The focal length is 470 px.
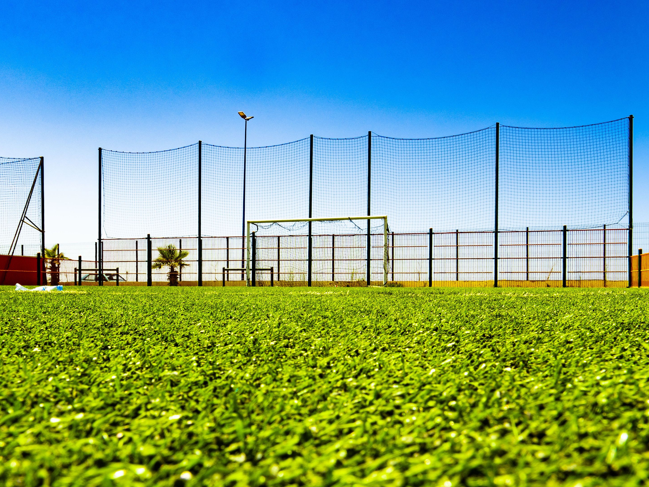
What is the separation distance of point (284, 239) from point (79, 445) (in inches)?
544

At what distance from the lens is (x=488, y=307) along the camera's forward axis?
3.10 metres

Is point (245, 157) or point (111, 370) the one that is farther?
point (245, 157)

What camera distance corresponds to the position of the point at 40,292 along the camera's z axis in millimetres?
5964

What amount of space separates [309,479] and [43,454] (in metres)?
0.40

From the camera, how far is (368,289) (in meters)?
8.92

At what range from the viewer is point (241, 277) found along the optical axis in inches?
615

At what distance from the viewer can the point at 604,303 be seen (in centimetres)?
344

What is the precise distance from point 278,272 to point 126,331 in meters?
12.7

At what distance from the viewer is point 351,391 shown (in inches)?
38.9

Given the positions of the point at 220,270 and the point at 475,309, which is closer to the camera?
the point at 475,309

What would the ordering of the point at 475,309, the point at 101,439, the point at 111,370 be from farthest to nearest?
the point at 475,309, the point at 111,370, the point at 101,439

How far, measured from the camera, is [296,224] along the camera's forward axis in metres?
13.9

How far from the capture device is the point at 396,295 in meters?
5.45

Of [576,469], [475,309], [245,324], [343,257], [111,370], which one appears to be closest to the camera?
[576,469]

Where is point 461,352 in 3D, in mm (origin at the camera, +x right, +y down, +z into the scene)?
(407, 324, 1376)

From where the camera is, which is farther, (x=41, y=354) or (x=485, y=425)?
(x=41, y=354)

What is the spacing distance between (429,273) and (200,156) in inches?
322

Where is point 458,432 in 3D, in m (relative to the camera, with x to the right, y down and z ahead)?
(0.21, 0.30, 0.74)

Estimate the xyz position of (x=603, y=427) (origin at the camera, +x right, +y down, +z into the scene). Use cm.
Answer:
(43, 28, 71)

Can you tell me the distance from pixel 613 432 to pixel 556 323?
148cm

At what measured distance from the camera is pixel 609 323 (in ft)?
6.51

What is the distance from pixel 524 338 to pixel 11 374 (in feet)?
5.00
